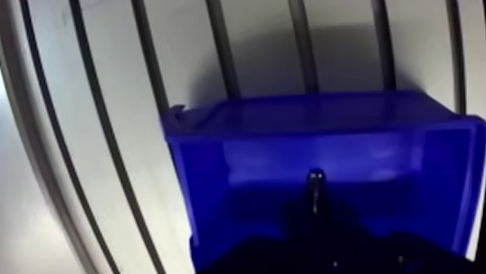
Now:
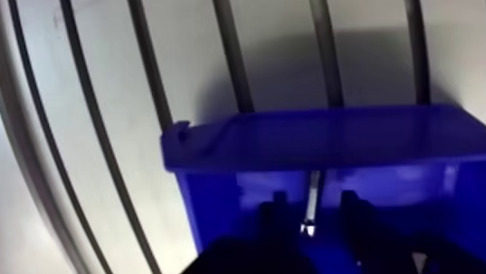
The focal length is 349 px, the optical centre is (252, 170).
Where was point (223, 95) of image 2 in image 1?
[213, 85]
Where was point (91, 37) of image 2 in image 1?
[97, 32]
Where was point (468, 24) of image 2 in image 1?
[429, 20]
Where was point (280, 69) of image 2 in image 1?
[263, 60]
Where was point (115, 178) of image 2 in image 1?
[115, 160]
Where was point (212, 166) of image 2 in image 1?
[206, 135]
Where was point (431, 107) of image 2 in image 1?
[396, 92]
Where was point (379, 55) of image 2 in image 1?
[349, 48]
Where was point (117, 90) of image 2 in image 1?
[119, 79]
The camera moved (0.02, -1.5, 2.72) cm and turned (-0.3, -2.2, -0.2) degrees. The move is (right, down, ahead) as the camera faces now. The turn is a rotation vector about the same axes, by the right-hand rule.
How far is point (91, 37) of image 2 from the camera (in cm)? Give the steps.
In image 1: (97, 32)
Lens distortion: too large to triangulate
Estimated depth ≈ 18.7 cm
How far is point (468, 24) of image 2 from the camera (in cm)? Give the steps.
In image 1: (429, 20)
Lens distortion: too large to triangulate
Estimated depth ≈ 14.9 cm
